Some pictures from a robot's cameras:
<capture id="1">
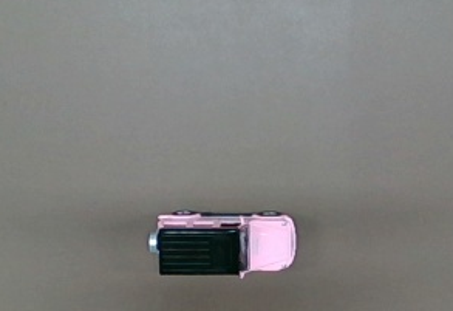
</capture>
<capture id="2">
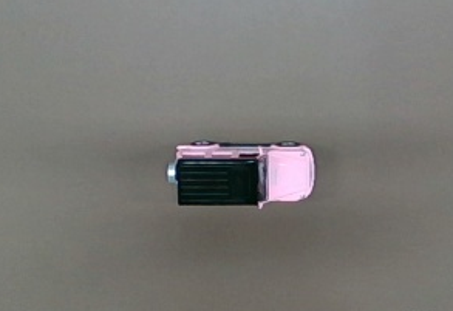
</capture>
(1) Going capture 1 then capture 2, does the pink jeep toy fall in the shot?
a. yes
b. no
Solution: b
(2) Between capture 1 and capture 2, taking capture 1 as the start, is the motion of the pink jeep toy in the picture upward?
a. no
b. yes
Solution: b
